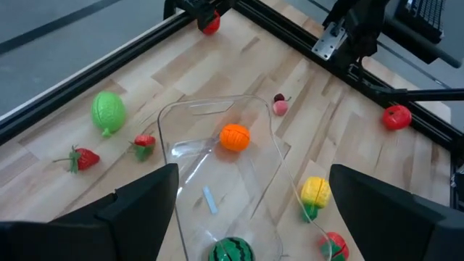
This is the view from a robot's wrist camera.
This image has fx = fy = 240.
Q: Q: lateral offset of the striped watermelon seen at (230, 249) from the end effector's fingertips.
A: Left by 1.5 centimetres
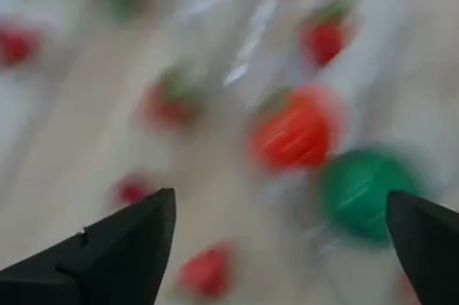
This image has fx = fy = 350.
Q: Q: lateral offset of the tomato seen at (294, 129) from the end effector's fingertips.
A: Right by 1.4 centimetres
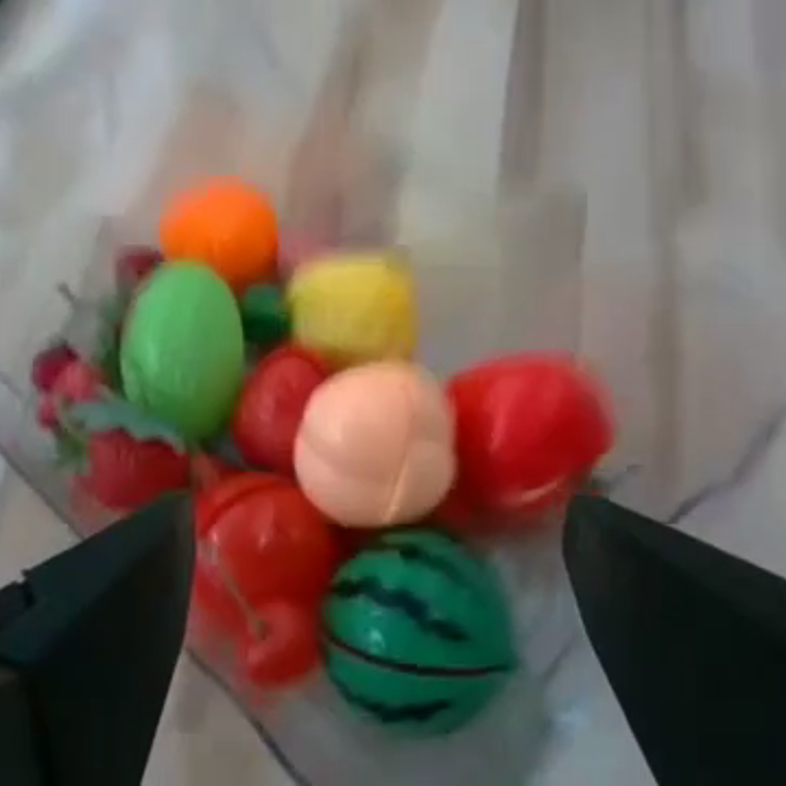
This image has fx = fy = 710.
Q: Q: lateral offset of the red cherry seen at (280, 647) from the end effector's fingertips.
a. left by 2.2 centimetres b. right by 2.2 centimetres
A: a.
